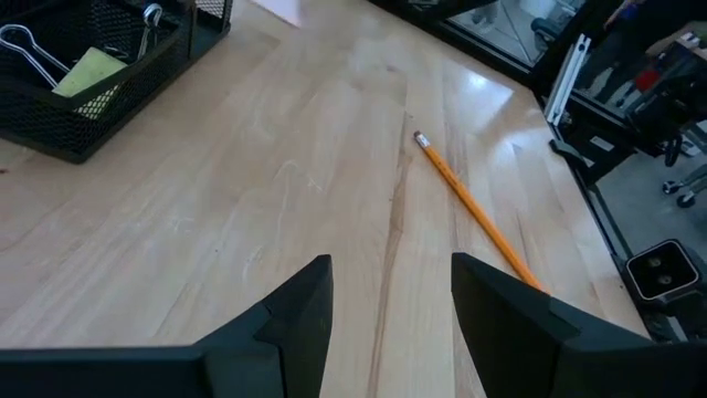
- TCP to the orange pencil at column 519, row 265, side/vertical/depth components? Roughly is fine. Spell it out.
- Eleven centimetres to the right, eight centimetres down, thirteen centimetres forward
